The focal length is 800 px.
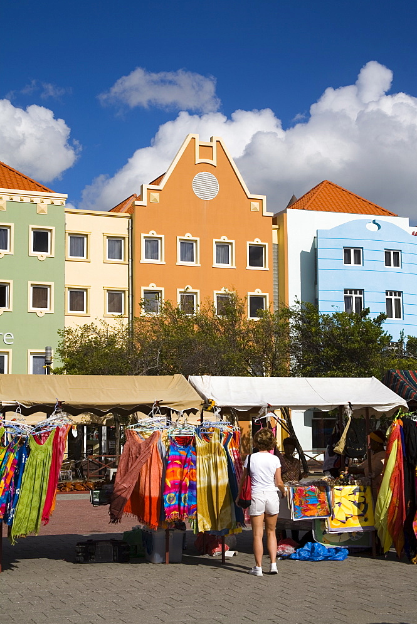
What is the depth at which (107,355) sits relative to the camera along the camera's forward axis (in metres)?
34.2

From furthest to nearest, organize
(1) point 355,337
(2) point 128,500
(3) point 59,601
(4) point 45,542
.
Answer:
(1) point 355,337
(4) point 45,542
(2) point 128,500
(3) point 59,601

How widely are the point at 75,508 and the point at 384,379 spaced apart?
29.9 ft

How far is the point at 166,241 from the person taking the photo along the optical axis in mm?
41185

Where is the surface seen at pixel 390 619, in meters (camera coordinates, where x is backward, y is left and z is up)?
(-7.92, -1.80, -3.04)

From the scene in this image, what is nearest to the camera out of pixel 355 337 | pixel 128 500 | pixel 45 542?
pixel 128 500

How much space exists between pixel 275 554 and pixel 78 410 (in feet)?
13.5

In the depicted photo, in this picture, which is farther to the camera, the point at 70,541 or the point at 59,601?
the point at 70,541

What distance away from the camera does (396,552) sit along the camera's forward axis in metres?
11.9

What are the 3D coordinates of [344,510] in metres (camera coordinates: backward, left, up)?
(-12.26, -2.09, -3.05)

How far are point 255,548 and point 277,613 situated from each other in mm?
2035

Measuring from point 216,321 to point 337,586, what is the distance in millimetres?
28636

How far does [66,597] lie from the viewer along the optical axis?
29.4ft

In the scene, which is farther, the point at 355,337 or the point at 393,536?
the point at 355,337

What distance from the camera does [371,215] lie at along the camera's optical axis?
45.8 m

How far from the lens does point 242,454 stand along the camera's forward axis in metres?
33.2

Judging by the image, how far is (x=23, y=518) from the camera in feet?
34.9

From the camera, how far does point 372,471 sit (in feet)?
41.0

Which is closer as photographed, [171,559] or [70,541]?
[171,559]

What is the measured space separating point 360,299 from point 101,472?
2041 centimetres

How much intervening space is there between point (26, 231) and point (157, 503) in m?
29.7

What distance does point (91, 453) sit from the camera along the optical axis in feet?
120

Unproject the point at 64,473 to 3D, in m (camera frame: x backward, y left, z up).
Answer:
(-28.28, 5.10, -5.70)
